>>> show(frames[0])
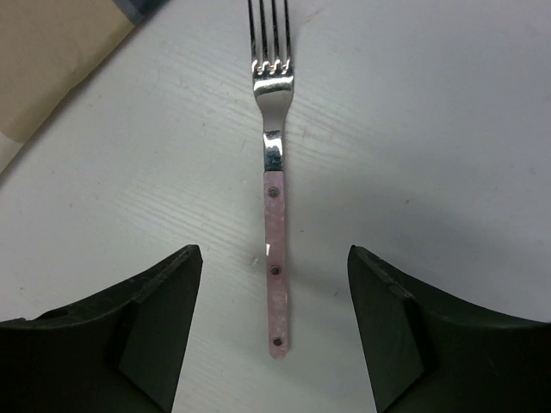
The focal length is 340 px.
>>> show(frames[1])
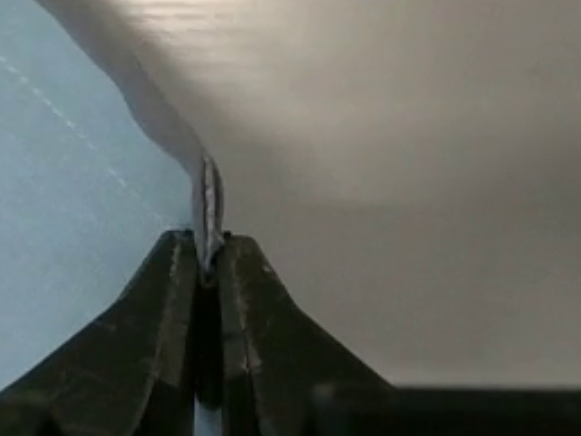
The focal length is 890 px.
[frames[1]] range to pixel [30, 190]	6.7 inches
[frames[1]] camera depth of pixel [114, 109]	6.6 inches
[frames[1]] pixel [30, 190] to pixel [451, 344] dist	3.4 inches
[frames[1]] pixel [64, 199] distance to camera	6.7 inches
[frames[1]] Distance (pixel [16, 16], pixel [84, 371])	3.9 inches
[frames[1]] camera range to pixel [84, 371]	3.4 inches
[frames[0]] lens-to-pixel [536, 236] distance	7.3 inches
